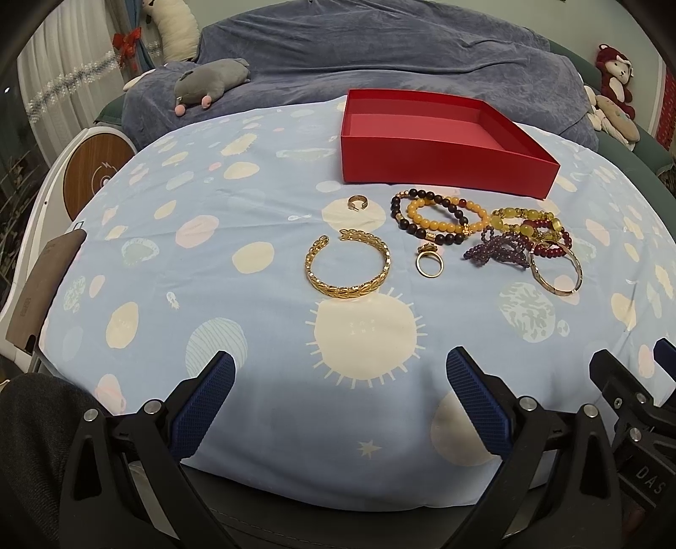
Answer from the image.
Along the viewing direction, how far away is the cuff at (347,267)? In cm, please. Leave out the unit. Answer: 18.1
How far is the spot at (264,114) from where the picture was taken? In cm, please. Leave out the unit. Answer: 43.6
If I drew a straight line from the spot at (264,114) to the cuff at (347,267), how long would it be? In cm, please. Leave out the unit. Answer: 43.5
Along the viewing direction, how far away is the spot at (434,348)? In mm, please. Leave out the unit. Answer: 140
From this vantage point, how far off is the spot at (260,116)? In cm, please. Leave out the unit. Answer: 42.9
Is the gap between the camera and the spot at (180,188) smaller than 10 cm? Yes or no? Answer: No.
